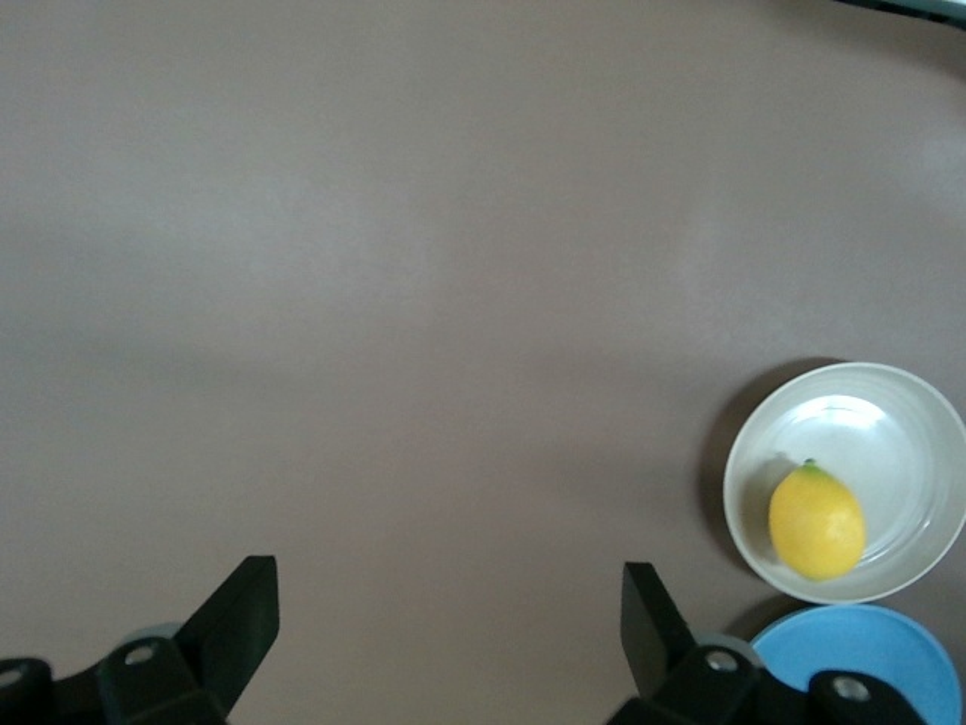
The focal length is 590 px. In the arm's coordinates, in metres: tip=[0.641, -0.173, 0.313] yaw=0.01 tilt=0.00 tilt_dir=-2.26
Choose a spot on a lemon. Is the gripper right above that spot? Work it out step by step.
Lemon: at (817, 524)
Going straight down, the gripper lands at: (476, 410)
Offset right in the picture ~ 0.250 m
Offset up in the picture ~ -0.081 m
Picture right, in the arm's axes = (cos(yaw), sin(yaw)) = (cos(0.01), sin(0.01)) = (1.000, 0.010)
Picture up, in the arm's axes = (-sin(yaw), cos(yaw)) = (-0.010, 1.000)
Move = offset right * picture right + offset up * picture up = 0.250 * (1.000, 0.010) + (-0.081) * (-0.010, 1.000) = (0.251, -0.079) m
Target = tip + move = (0.641, -0.173) + (0.251, -0.079) = (0.892, -0.252) m
Distance to move = sqrt(0.251**2 + (-0.079)**2) = 0.263 m
Lined up (within 0.02 m)? 0.263 >= 0.02, so no
